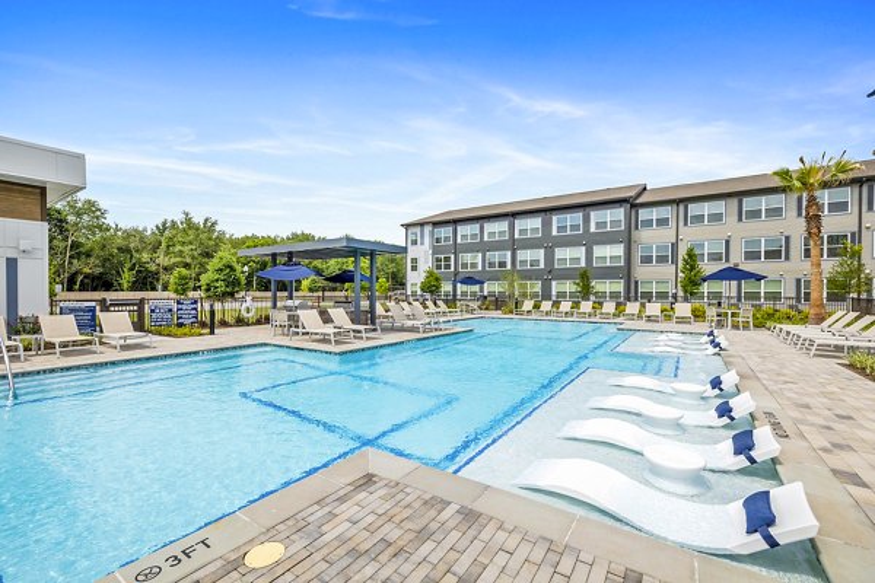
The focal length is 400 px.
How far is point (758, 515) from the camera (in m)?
2.634
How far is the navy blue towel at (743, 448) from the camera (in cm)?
384.2
